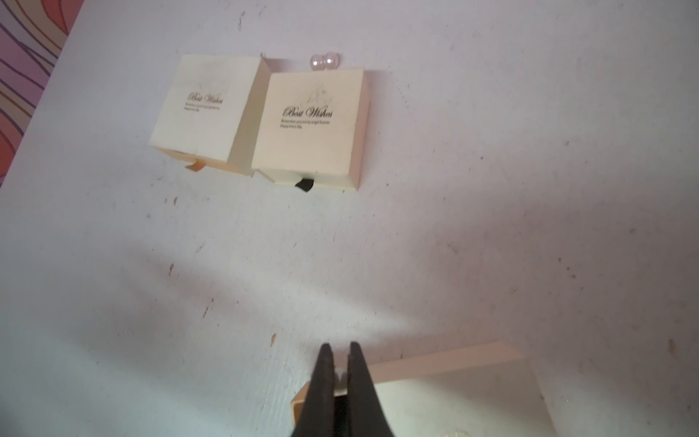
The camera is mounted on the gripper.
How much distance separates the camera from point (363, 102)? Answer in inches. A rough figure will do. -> Around 8 inches.
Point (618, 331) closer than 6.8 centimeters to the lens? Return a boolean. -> False
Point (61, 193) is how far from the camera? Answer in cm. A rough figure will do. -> Around 30 centimeters.
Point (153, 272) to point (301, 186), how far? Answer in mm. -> Around 170 millimeters.
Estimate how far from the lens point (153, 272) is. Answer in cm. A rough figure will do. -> Around 24 centimeters.
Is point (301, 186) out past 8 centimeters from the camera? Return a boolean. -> True
